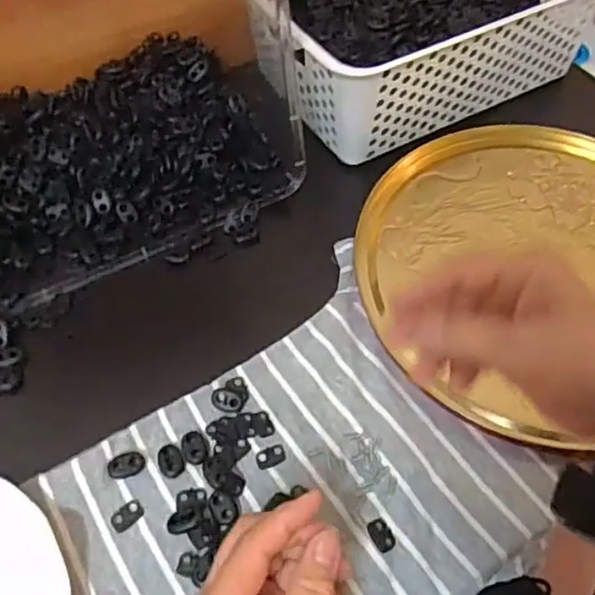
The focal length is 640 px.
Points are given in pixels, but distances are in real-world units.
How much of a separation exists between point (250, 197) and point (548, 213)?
24.6cm

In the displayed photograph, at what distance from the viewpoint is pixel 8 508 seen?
0.381 meters

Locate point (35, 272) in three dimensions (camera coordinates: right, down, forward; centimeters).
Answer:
(-19.6, -1.9, 48.9)

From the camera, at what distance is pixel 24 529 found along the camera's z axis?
0.376 meters

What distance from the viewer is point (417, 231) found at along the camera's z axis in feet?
1.664

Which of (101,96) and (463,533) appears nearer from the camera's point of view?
(463,533)

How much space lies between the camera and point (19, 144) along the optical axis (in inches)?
20.18

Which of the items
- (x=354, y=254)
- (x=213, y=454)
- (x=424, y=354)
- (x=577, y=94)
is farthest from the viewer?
(x=577, y=94)

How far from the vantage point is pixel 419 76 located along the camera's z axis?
0.495 metres

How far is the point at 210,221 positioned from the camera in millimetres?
515

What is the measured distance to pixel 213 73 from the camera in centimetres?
54.7

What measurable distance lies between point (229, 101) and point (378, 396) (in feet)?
0.939

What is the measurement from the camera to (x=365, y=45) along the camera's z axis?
0.518 metres

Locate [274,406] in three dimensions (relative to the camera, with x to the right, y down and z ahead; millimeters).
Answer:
(-15, 72, 431)

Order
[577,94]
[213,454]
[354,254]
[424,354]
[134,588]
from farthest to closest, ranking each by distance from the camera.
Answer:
[577,94] > [354,254] > [213,454] > [134,588] > [424,354]

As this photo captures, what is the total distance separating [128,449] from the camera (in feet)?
1.354

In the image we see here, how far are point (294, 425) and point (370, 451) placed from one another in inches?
2.06

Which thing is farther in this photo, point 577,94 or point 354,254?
point 577,94

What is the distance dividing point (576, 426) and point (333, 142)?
0.337 meters

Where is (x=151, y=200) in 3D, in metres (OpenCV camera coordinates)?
(-0.116, -0.078, 0.510)

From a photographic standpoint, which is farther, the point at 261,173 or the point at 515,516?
the point at 261,173

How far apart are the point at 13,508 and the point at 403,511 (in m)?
0.226

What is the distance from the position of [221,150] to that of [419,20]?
0.202 m
